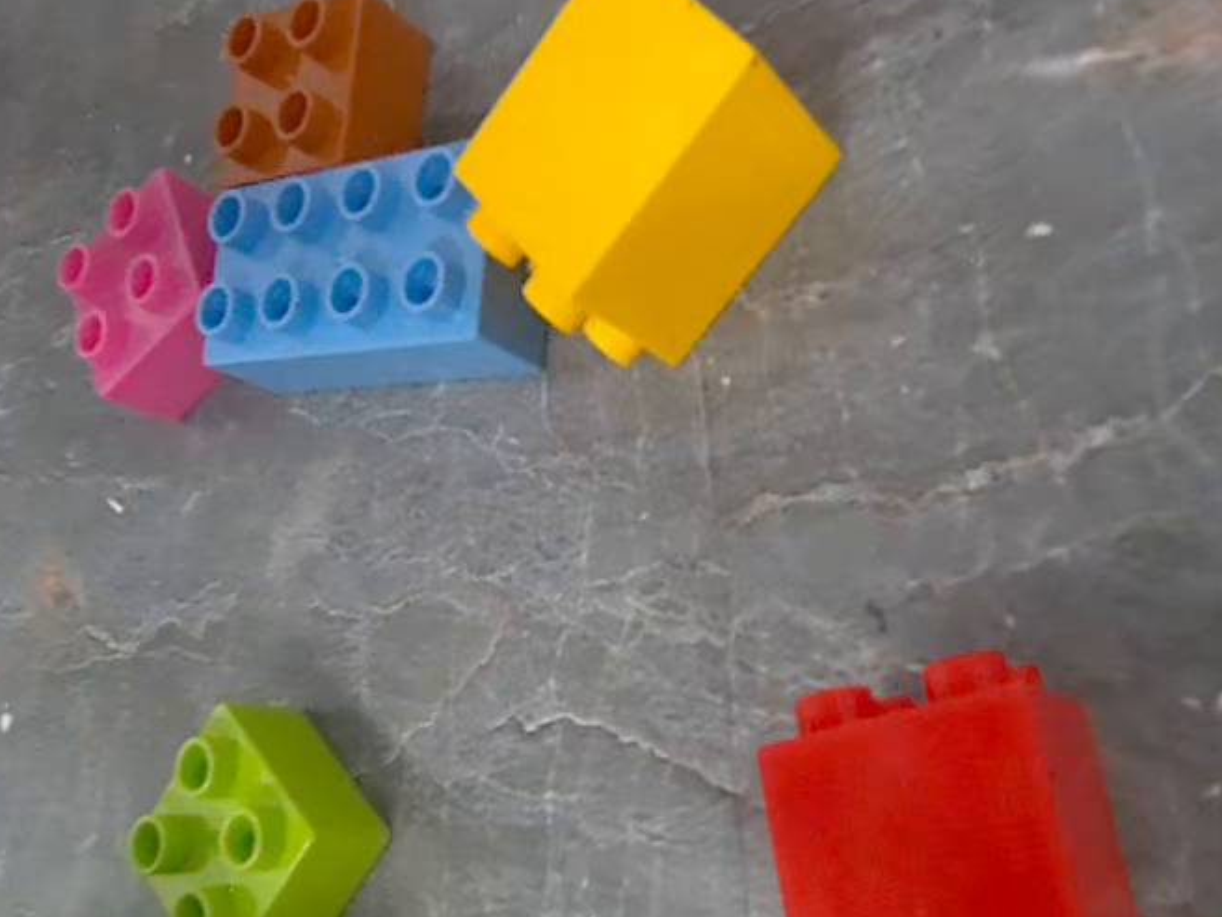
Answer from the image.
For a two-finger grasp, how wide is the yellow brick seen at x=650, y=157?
43mm

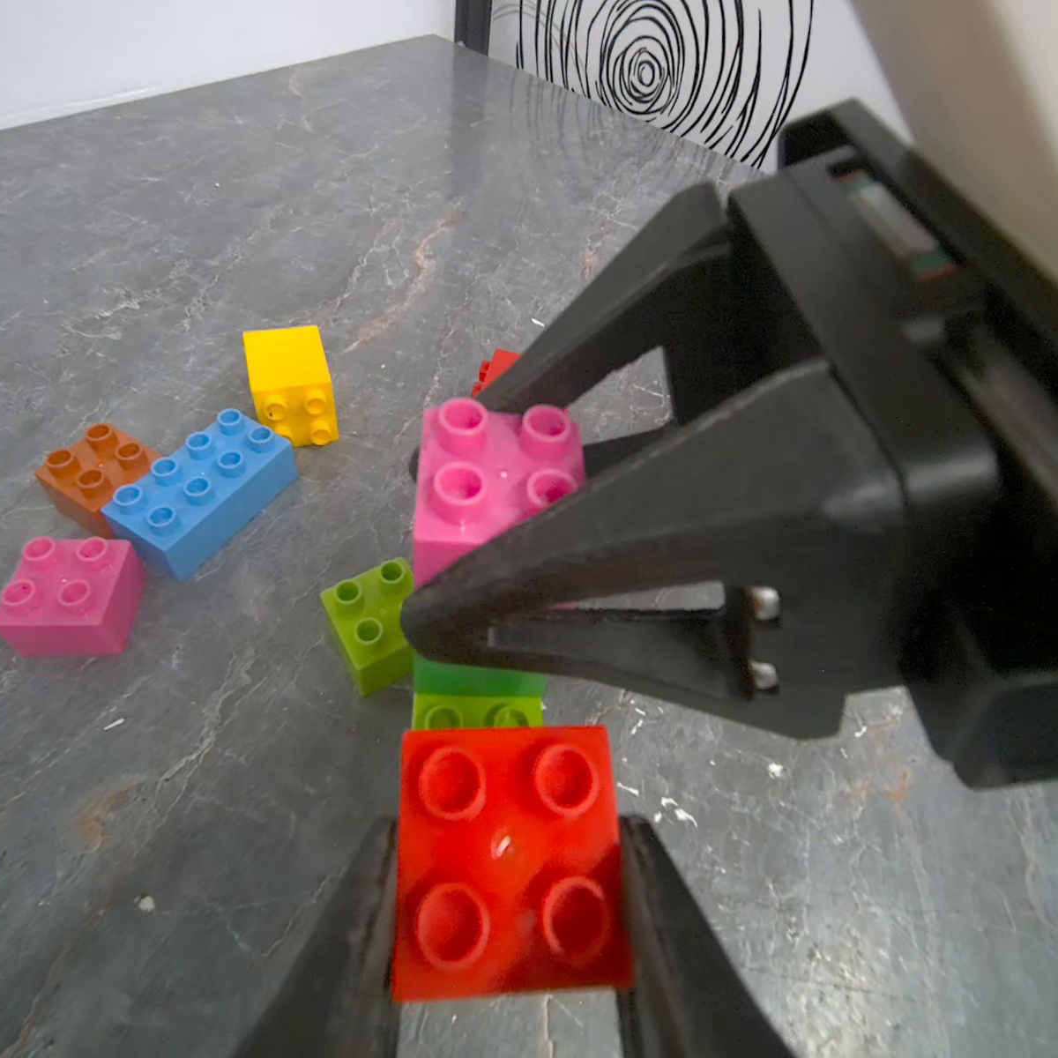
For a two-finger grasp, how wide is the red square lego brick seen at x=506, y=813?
31mm

